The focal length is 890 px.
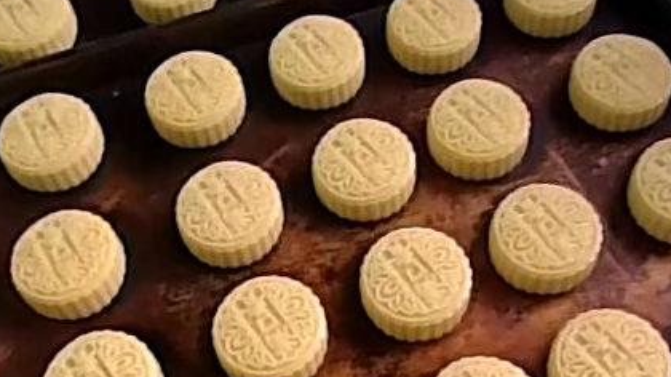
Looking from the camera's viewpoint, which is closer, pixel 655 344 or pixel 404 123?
pixel 655 344

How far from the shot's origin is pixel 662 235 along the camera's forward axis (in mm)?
554

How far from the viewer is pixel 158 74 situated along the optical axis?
2.069ft

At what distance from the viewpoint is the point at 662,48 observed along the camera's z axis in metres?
0.62

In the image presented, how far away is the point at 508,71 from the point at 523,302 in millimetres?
187

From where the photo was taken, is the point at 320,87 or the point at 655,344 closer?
the point at 655,344

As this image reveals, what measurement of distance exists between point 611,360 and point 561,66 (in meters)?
0.24

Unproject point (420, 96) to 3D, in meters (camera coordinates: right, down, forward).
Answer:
(0.061, -0.065, 0.636)

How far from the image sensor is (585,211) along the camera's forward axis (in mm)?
548

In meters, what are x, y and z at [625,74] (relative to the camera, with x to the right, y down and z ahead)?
(0.194, -0.076, 0.598)

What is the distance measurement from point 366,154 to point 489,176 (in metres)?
0.08

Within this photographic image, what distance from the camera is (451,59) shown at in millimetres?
635

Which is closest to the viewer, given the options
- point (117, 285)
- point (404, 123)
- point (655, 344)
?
point (655, 344)

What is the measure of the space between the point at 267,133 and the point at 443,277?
0.602ft

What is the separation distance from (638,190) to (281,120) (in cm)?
25.0

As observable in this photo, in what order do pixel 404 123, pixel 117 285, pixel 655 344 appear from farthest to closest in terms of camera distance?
pixel 404 123
pixel 117 285
pixel 655 344

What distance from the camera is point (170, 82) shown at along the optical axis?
24.60 inches

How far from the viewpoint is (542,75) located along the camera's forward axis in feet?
2.10

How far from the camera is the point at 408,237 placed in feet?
1.79

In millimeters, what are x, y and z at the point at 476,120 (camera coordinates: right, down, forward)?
(93, -44, 591)

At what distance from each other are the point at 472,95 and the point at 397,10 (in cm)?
9.2

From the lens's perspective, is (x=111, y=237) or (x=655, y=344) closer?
(x=655, y=344)

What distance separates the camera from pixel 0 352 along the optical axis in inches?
21.87
